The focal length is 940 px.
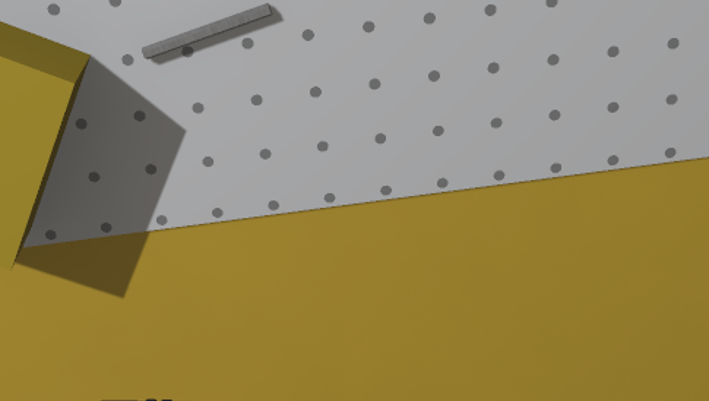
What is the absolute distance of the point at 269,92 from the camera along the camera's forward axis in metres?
0.338

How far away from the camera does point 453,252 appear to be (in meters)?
0.375

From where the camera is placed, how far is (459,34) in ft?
1.098

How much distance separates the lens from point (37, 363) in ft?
1.254

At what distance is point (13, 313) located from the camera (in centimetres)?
37.1

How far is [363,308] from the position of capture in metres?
0.383

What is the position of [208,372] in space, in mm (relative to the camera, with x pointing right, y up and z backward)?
(-61, -71, -391)

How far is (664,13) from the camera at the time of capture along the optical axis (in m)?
0.338

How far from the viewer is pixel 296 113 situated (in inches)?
13.48

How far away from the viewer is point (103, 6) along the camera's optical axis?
1.045 ft
